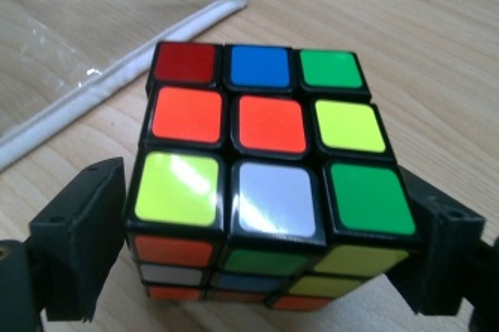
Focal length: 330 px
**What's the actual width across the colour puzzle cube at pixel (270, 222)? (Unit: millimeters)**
That'd be about 51 millimeters.

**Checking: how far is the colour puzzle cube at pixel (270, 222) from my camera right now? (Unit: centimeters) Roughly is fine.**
6 centimeters.

